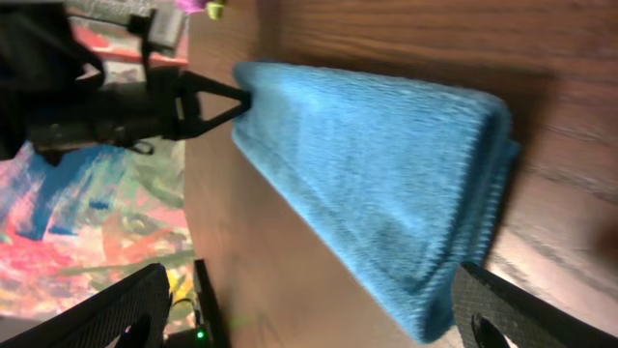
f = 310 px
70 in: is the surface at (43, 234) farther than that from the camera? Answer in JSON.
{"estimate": false}
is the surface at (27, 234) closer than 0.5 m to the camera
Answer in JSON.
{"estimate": false}
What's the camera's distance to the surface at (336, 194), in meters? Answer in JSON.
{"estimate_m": 0.185}
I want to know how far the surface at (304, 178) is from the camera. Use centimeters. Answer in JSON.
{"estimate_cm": 22.4}
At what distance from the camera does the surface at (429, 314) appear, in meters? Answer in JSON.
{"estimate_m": 0.118}
